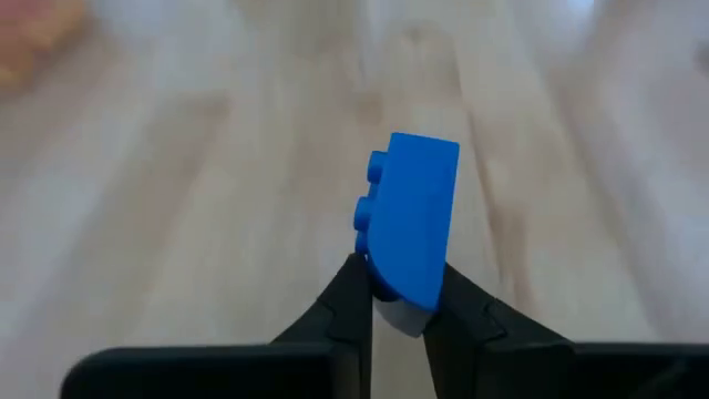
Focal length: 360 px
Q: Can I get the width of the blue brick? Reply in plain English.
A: 0.025 metres
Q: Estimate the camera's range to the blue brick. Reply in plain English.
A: The blue brick sits about 0.093 metres away.
